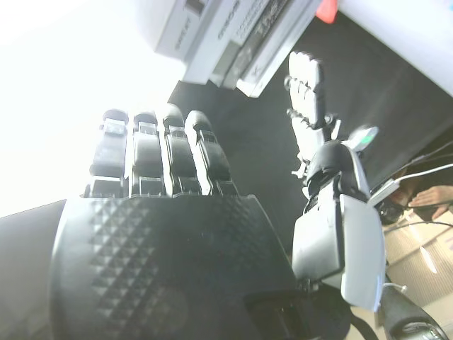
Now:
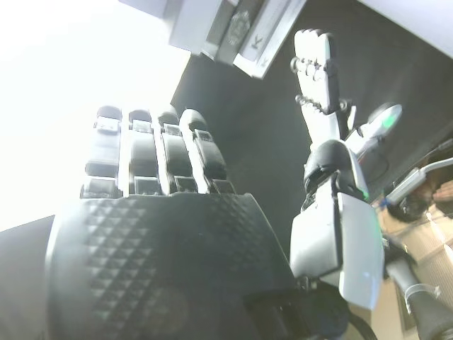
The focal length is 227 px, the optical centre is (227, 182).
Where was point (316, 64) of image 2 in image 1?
[306, 85]
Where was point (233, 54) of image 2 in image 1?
[235, 80]
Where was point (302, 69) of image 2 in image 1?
[294, 87]
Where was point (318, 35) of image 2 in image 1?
[310, 59]
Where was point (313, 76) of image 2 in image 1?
[304, 95]
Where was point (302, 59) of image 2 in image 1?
[295, 79]
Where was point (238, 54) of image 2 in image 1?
[240, 80]
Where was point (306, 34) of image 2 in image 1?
[299, 56]
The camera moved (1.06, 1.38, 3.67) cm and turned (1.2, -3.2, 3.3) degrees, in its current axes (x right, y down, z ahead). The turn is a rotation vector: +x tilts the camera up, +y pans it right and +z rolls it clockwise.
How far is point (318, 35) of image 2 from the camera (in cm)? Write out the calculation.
In image 1: (310, 59)
Lens distortion: too large to triangulate
Depth by eye ≈ 28.4 cm
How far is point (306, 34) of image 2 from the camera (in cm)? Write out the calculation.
In image 1: (299, 56)
Lens distortion: too large to triangulate
Depth by eye ≈ 30.0 cm
